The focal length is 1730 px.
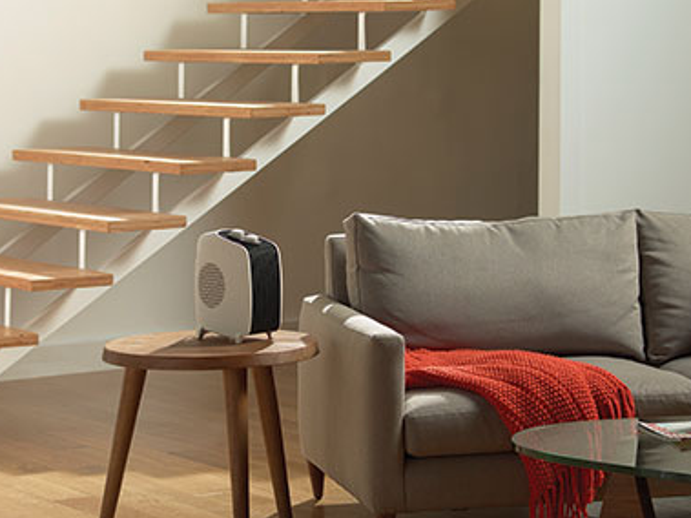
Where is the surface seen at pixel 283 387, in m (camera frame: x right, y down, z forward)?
(-0.24, 0.50, 6.65)

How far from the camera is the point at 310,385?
4574 millimetres

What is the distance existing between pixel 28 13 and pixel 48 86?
0.97 feet

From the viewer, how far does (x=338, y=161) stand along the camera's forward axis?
7.76m

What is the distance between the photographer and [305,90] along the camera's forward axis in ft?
25.0

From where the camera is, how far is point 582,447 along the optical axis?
3.50m

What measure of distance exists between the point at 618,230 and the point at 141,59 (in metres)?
2.87

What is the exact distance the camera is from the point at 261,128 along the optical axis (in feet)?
24.6

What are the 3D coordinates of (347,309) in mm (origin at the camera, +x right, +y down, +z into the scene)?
(5, 130, 4465)

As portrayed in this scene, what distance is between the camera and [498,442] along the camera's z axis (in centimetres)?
409

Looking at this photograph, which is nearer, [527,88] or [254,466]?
[254,466]

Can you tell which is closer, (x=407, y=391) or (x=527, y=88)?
(x=407, y=391)

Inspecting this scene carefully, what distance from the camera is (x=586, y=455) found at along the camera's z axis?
3.42 m

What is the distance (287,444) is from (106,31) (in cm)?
227

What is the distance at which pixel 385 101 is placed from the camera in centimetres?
784

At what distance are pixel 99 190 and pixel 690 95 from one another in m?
2.29

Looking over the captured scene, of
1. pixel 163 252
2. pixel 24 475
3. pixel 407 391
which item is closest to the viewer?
pixel 407 391

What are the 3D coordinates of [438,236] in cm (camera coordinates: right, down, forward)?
(25, -6, 467)

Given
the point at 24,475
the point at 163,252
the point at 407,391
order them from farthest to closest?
the point at 163,252
the point at 24,475
the point at 407,391

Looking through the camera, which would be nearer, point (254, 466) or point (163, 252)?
point (254, 466)

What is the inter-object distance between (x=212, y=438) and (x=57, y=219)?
97 centimetres

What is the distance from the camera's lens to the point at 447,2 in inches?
258

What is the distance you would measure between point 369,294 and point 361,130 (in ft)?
10.8
